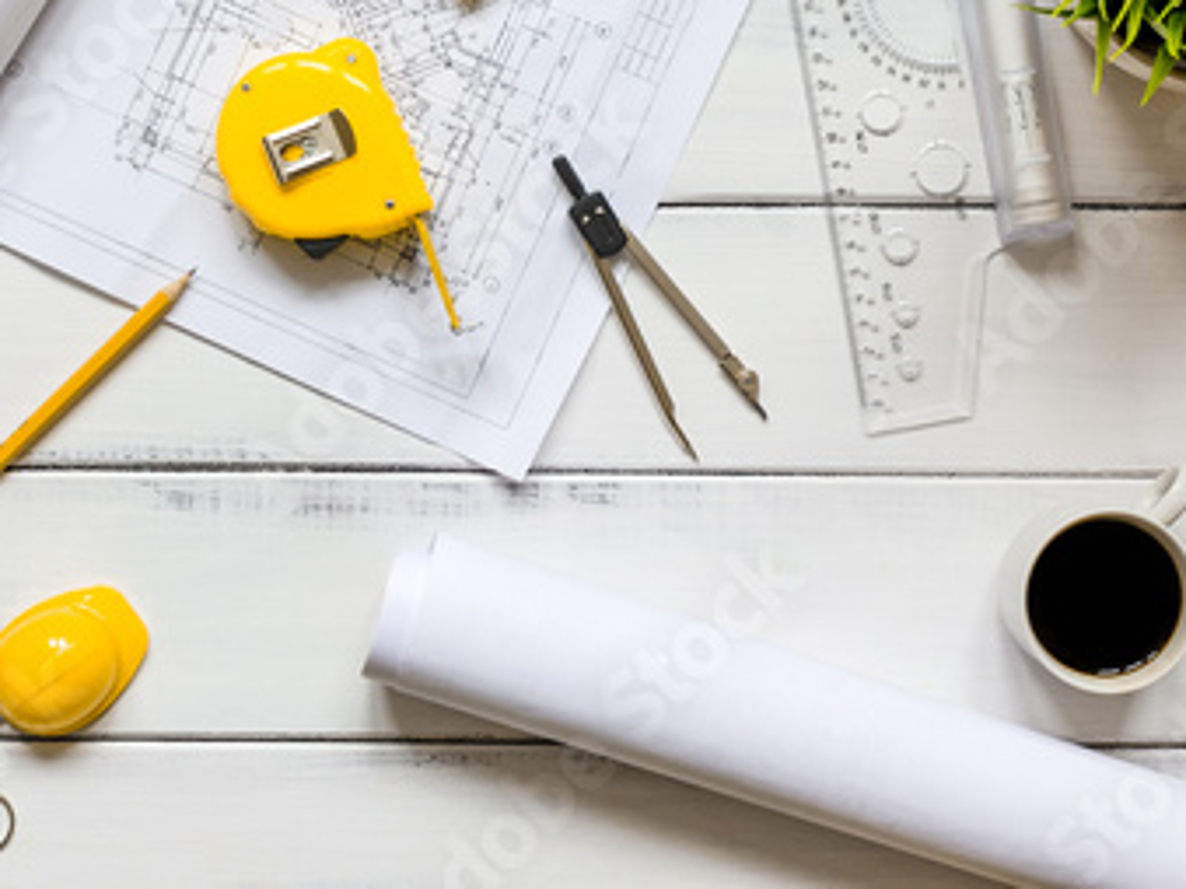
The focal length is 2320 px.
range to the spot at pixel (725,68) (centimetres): 90.8
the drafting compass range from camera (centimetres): 90.4
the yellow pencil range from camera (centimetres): 90.1
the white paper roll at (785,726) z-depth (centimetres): 86.6
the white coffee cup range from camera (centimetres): 87.4
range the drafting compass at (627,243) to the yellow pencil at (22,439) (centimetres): 24.7
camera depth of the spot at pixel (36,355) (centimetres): 90.6
